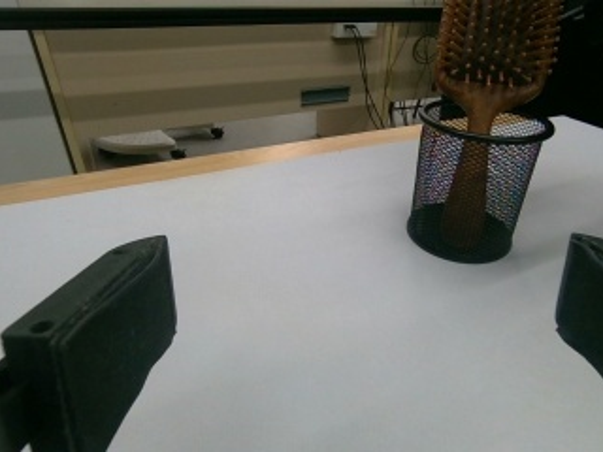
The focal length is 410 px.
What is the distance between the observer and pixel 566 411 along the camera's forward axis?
0.193 m

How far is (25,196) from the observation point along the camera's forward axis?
420 millimetres

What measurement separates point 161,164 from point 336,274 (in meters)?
0.295

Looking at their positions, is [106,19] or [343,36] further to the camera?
[343,36]

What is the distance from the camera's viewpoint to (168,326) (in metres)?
0.089

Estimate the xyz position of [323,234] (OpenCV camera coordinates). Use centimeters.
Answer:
(1.8, 0.7, 32.7)

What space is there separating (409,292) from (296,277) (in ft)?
0.251

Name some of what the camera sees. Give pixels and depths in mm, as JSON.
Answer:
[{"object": "cup", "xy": [472, 177], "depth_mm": 264}]

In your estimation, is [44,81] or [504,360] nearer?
[504,360]

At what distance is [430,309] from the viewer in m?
0.254

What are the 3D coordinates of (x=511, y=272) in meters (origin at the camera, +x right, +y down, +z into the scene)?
(0.151, 0.033, 0.285)

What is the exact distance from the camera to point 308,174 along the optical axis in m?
0.424

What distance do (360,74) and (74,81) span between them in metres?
0.974

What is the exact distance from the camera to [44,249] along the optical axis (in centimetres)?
30.7

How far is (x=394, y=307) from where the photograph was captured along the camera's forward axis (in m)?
0.255

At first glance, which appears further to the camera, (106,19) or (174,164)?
(106,19)

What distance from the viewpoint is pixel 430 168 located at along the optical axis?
284 millimetres

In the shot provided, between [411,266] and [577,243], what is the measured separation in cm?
21.3
